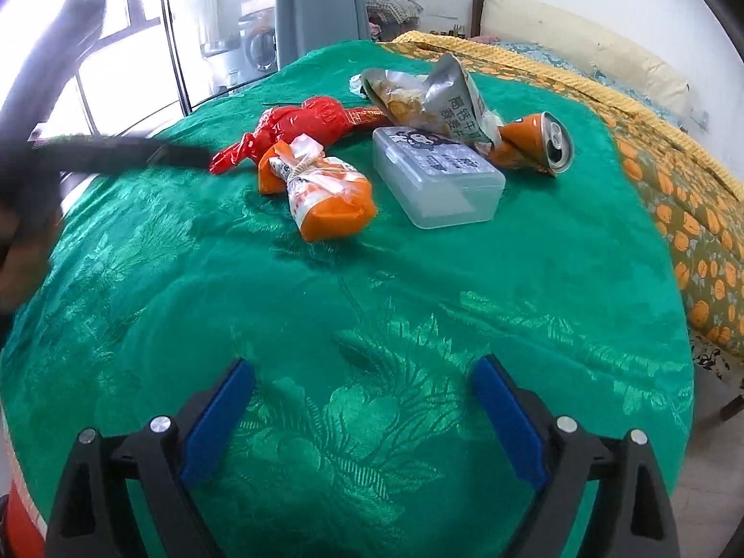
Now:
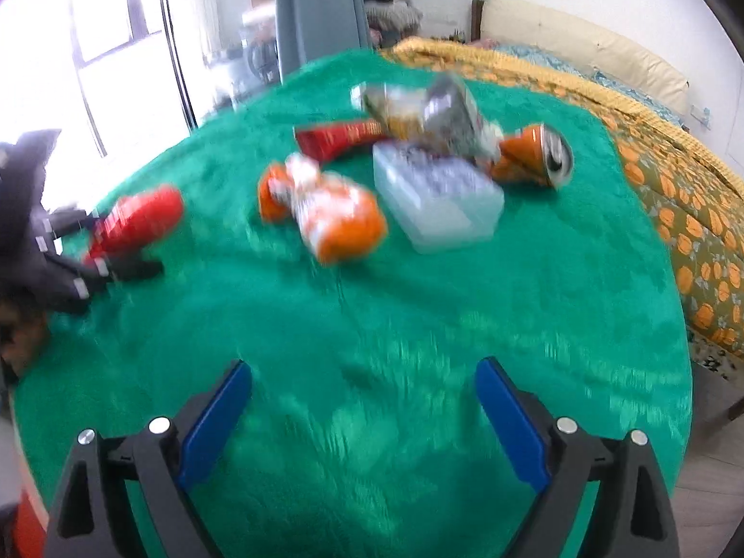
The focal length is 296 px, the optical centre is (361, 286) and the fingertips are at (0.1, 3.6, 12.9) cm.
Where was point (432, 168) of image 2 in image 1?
[433, 151]
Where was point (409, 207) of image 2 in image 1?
[409, 188]
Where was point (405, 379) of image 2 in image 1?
[406, 360]
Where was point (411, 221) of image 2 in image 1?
[410, 202]
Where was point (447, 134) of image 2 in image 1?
[448, 117]
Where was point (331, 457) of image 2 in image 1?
[328, 442]
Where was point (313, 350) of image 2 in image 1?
[310, 329]
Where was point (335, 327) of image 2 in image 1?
[333, 307]
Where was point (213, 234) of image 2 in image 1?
[209, 213]
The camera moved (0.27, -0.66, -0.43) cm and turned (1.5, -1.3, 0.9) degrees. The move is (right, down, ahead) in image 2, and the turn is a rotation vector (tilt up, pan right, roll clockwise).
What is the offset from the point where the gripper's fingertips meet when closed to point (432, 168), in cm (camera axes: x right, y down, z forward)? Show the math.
Match in image 1: (433, 151)
Lens distortion: too large to triangulate
Depth by eye ≈ 17.5 cm
Right of the camera ≈ 4.5 cm
Down from the camera ≈ -7.5 cm
Offset = (right, down, depth) − fingertips = (4.5, -7.5, 17.5) − (0.1, 3.6, 12.9) = (4.4, -11.1, 4.6) cm
Between the fingers? no
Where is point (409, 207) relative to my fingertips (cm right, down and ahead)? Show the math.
Match in image 1: (409, 188)
Lens distortion: too large to triangulate
Depth by eye ≈ 16.4 cm
Right of the camera ≈ 2.8 cm
Down from the camera ≈ -4.5 cm
Offset = (right, down, depth) − fingertips = (2.8, -4.5, 16.4) − (0.1, 3.6, 12.9) = (2.7, -8.1, 3.5) cm
Between the fingers? no
